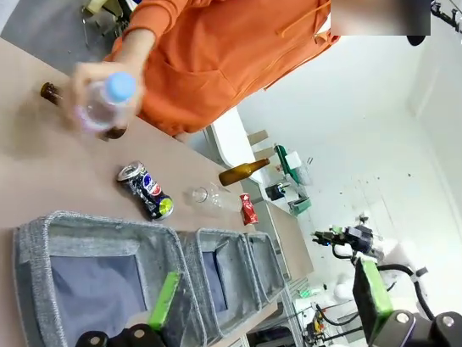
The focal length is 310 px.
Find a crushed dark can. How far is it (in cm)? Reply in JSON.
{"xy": [135, 178], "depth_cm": 57.4}
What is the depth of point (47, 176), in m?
0.417
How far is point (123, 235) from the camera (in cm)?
49.0
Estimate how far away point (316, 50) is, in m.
0.755
